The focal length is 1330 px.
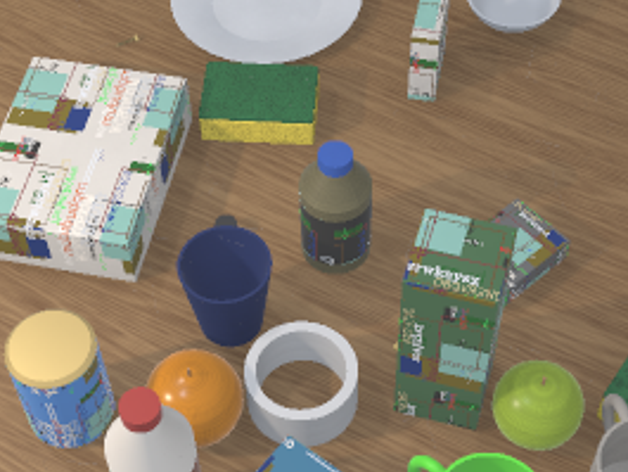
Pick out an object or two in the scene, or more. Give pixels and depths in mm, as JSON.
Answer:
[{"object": "box", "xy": [79, 169], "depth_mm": 1218}]

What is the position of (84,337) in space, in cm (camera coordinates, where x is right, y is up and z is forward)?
(-18.3, -8.1, 105.1)

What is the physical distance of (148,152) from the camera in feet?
4.029

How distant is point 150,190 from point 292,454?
31.1 centimetres

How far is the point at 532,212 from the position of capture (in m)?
1.221

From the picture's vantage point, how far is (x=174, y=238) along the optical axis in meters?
1.244

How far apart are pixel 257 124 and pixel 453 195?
0.661 feet

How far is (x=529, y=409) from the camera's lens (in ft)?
3.477

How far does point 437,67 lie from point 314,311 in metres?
0.283

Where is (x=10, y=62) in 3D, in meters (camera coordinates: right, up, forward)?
(-0.316, 0.180, 1.382)

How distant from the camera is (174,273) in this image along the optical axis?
1.220m

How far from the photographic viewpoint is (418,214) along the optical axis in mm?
1255

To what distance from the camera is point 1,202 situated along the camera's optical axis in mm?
1197

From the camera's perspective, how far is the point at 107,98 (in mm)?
1269
